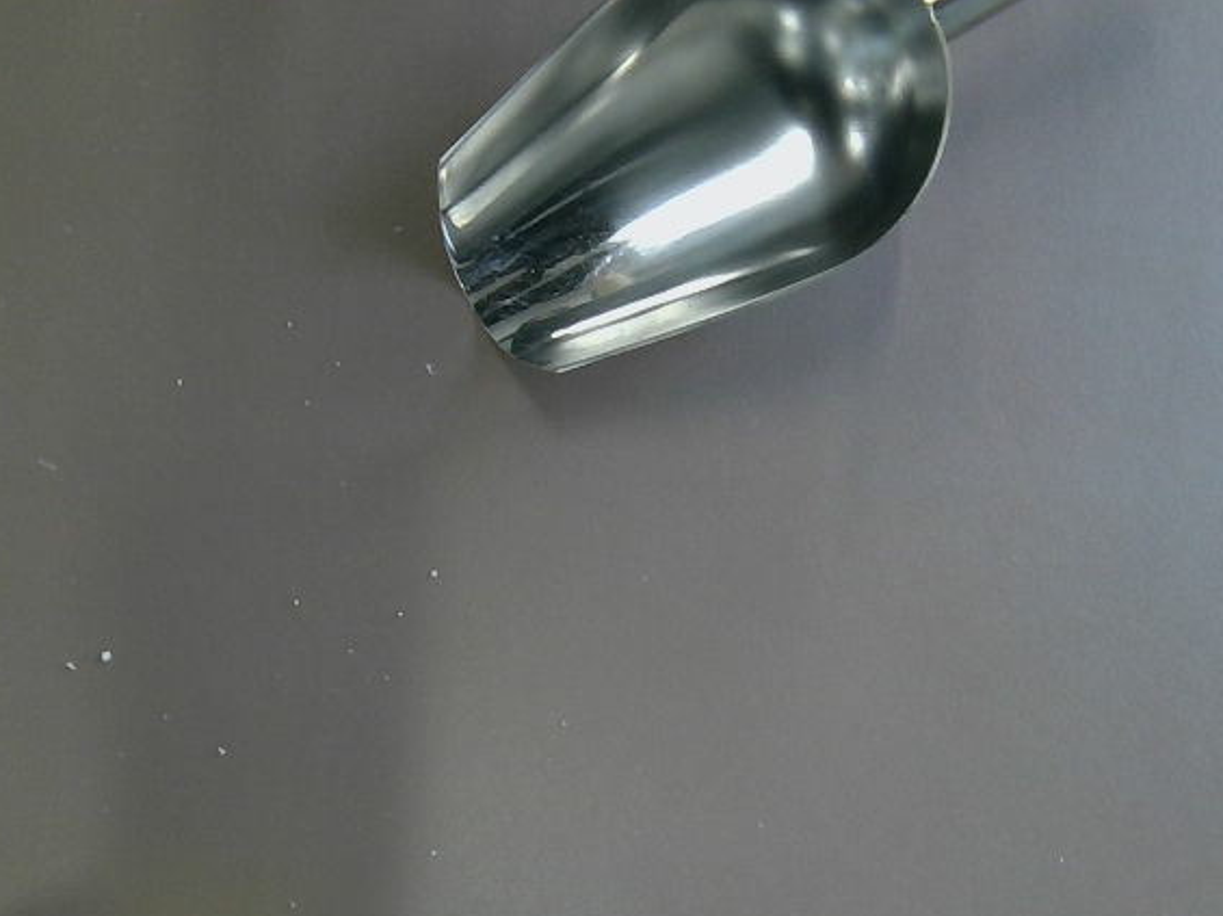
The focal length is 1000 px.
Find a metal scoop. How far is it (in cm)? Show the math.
Pixel: (704, 152)
Opposite edges: (446, 245), (944, 43)
Span in the image = sqrt((944 - 446)^2 + (245 - 43)^2) = 537 px
Physical span: about 14.8 cm
Depth = focal length * physical span / span in the image = 1000 * 14.8 / 537 = 27.6 cm
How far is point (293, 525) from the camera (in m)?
0.306
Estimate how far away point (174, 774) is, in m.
0.307
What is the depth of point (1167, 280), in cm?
31.6
